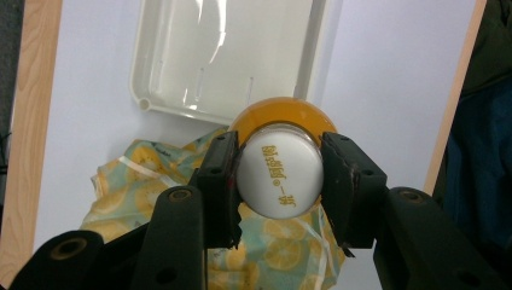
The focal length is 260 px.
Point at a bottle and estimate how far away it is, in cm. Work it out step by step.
Position in the image: (272, 196)
Edges: (241, 147), (321, 168)
Size in the image = sqrt((321 - 241)^2 + (168 - 147)^2) = 83 px
Physical size ≈ 3.0 cm
Distance = focal length * physical size / size in the image = 260 * 3.0 / 83 = 9.4 cm
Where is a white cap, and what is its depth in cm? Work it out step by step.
Position in the image: (279, 172)
Edges: (280, 125), (280, 218)
Size in the image = 218 - 125 = 93 px
Physical size ≈ 3.4 cm
Distance = focal length * physical size / size in the image = 260 * 3.4 / 93 = 9.5 cm
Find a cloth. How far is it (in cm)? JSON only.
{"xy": [289, 256], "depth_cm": 30.1}
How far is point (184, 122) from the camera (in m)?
0.34
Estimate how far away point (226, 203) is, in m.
0.08
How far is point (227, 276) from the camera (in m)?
0.34
